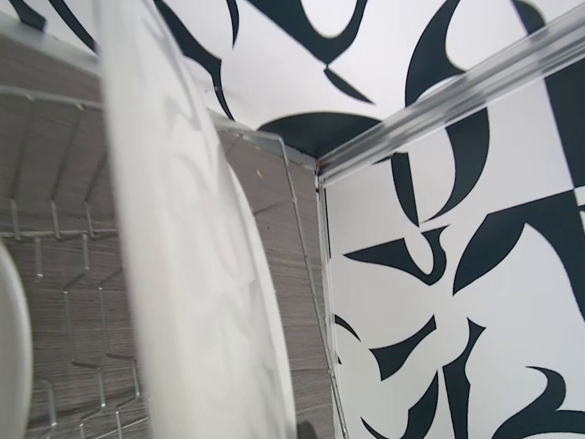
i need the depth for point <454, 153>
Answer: about 470 mm
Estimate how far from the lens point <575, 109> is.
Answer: about 383 mm
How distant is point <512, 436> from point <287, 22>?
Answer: about 470 mm
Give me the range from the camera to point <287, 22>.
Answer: about 369 mm
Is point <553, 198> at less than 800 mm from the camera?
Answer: yes
